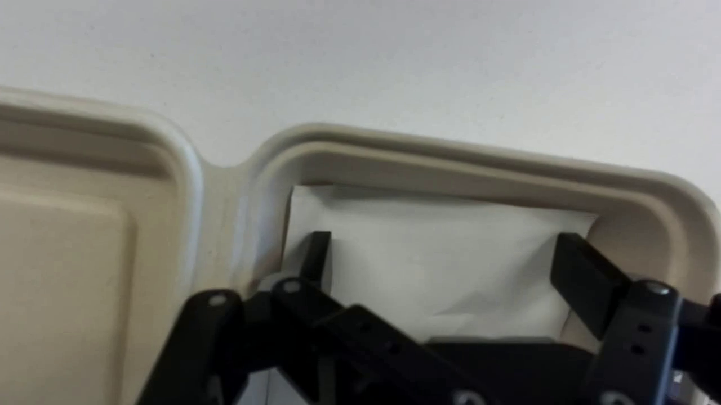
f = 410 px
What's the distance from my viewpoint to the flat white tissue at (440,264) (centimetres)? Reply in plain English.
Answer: The flat white tissue at (440,264) is at a depth of 16.6 centimetres.
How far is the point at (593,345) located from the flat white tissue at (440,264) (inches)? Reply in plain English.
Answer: The point at (593,345) and the flat white tissue at (440,264) sit about 2.5 inches from each other.
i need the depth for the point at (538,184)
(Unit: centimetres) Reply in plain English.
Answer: From the lens, the point at (538,184) is about 13.2 centimetres away.
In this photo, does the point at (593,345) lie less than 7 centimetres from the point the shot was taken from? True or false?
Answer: false
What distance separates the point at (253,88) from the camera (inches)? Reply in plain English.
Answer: In camera coordinates, the point at (253,88) has a depth of 6.4 inches.
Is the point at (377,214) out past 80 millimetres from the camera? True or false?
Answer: true
